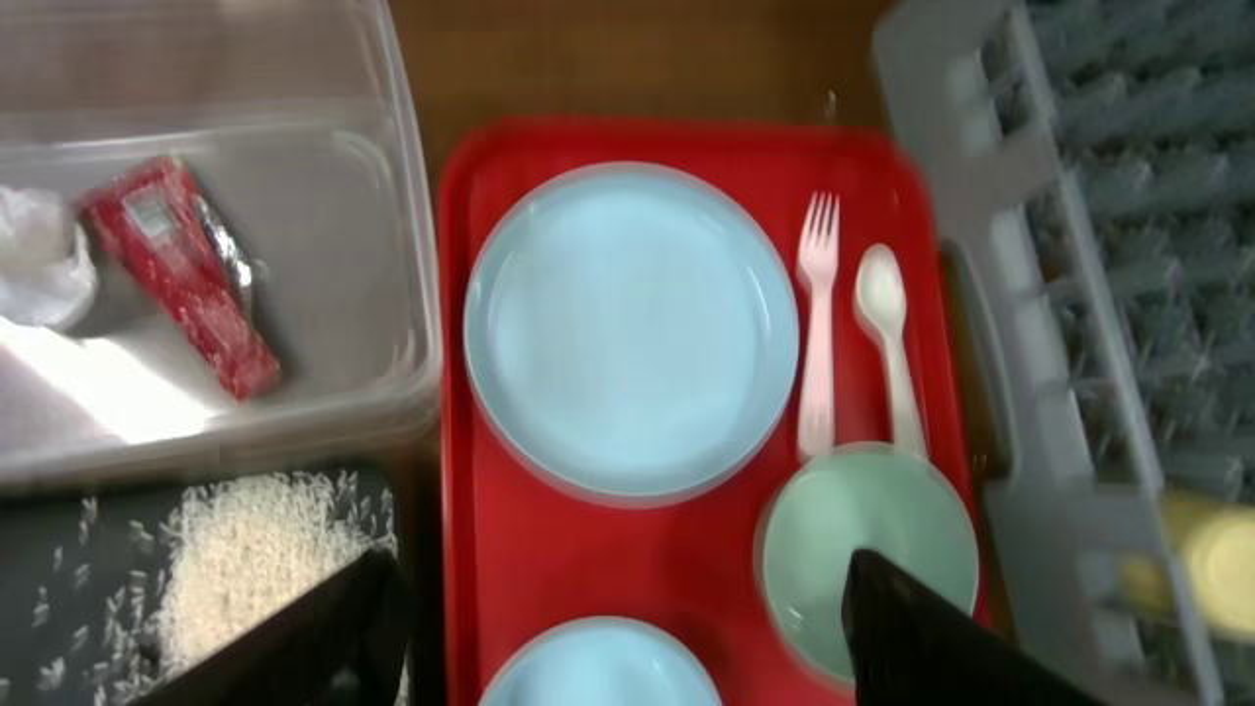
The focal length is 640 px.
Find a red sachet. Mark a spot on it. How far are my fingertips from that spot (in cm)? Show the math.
Where the fingertips would meet: pixel (623, 579), depth ≈ 9.5 cm
Red sachet: pixel (187, 275), depth ≈ 32.1 cm
Forward = object depth − fingertip depth = 32.1 − 9.5 = 22.6 cm
Right of the fingertips ≈ -22.4 cm
Down from the fingertips ≈ -7.4 cm
Distance = √(forward² + right² + down²) = √(22.6² + (-22.4)² + (-7.4)²) = 32.7 cm
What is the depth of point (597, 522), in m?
0.349
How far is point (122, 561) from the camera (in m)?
0.307
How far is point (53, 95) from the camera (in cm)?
30.0
